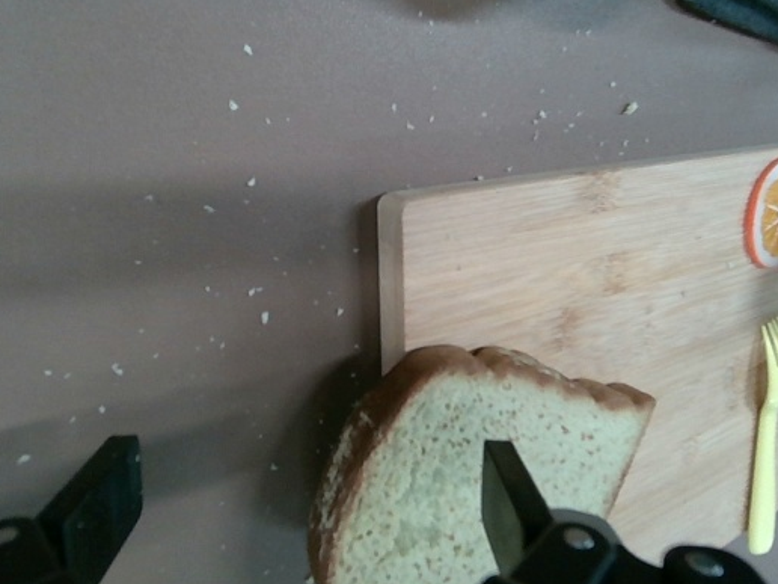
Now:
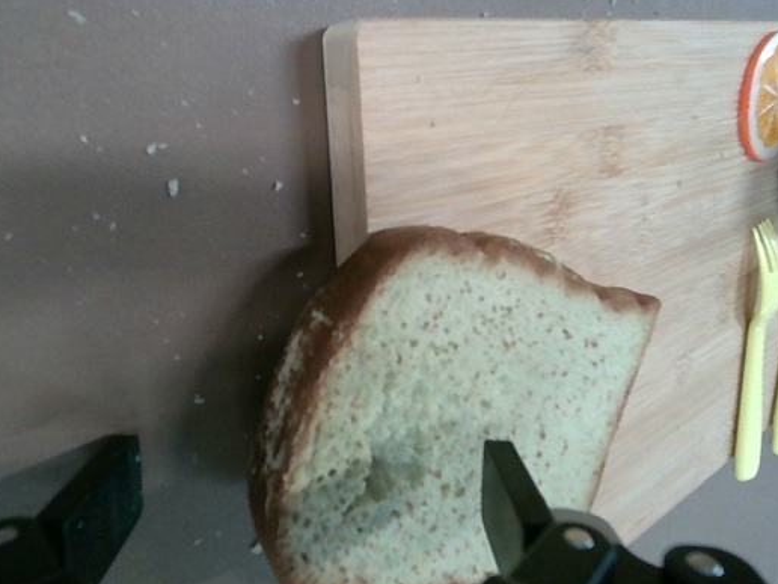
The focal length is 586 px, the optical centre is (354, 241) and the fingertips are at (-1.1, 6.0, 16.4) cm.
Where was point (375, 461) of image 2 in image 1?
[403, 525]
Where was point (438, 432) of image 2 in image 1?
[452, 505]
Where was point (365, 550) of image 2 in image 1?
out of view
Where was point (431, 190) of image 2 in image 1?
[457, 316]
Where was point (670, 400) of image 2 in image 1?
[676, 478]
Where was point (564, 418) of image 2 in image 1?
[562, 497]
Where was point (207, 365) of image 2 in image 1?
[281, 443]
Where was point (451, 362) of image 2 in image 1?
[464, 453]
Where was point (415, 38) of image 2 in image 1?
[447, 208]
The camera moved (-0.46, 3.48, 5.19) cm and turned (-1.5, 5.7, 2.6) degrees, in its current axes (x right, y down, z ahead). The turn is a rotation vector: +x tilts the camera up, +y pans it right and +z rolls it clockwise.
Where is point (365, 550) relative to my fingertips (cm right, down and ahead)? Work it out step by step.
Match in image 1: out of view, so can't triangulate
Estimated depth ≈ 15.0 cm
Right of the camera = (x - centre x) * depth / focal length = (365 - 354) * 15.0 / 586 = 0.3 cm
Down from the camera = (y - centre y) * depth / focal length = (550 - 241) * 15.0 / 586 = 7.9 cm
From the fingertips = (right, down, depth) - fingertips = (0.3, 7.9, 15.0) - (-1.1, 6.0, 16.4) = (1.4, 1.9, -1.4) cm
If I closed now, would that point be between the fingertips? no
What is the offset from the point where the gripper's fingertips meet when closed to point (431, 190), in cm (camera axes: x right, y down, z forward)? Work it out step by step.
Match in image 1: (457, 316)
Lens distortion: small
With the camera's turn undone = (457, 316) rotated by (1.5, -5.7, -2.6) degrees = (400, 296)
Parallax in y = 296 - 190 = 106 px
Pixels from centre = 296 - 241 = 55 px
Depth = (focal length * move down - pixels from centre * move ahead) / parallax = (586 * 3.48 - 55 * 5.19) / 106 = (2039.28 - 285.45) / 106 = 1753.83 / 106 = 16.5 cm
Right of the camera = (x - centre x) * depth / focal length = (431 - 354) * 16.5 / 586 = 2.2 cm
Down from the camera = (y - centre y) * depth / focal length = (190 - 241) * 16.5 / 586 = -1.4 cm
From the fingertips = (right, down, depth) - fingertips = (2.2, -1.4, 16.5) - (-1.1, 6.0, 16.4) = (3.3, -7.4, 0.1) cm
If I closed now, would that point be between the fingertips? no
